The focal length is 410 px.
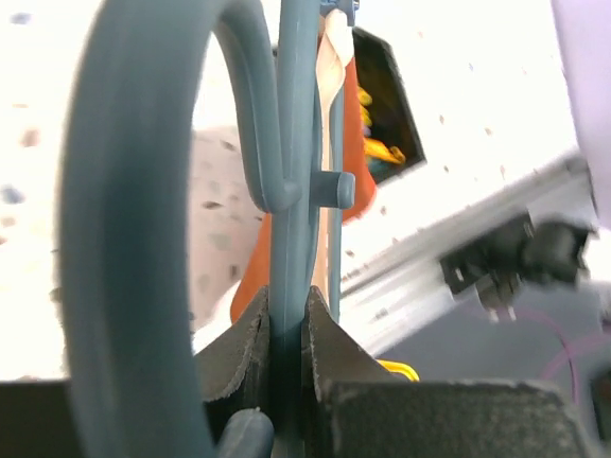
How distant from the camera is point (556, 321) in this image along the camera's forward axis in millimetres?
717

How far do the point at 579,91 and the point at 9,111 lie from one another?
2.744ft

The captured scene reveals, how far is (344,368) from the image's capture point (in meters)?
0.07

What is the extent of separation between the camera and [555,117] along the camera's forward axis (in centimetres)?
70.7

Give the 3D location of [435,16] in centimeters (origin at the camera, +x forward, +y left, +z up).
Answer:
(57.5, -18.5, 30.3)

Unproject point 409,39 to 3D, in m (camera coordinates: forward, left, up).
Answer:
(0.557, -0.143, 0.260)

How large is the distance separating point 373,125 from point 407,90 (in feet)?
0.30

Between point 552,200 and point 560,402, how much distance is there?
0.79 m

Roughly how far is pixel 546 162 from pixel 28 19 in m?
0.75

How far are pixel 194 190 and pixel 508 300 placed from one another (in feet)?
1.65

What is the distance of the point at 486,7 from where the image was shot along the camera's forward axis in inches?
24.49

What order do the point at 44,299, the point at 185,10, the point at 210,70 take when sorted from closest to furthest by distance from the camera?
1. the point at 185,10
2. the point at 44,299
3. the point at 210,70

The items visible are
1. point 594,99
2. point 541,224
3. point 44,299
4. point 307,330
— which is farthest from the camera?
point 594,99

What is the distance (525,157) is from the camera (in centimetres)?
67.4

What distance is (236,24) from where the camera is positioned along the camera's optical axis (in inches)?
2.57

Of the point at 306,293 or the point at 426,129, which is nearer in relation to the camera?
the point at 306,293

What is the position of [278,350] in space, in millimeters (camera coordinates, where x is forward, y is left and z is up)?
(106, 7, -31)

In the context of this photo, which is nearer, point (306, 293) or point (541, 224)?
point (306, 293)

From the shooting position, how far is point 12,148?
0.36 m

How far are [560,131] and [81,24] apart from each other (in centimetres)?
74.1

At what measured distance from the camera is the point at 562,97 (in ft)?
2.34

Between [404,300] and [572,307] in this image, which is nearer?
[404,300]

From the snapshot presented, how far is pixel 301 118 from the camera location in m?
0.10
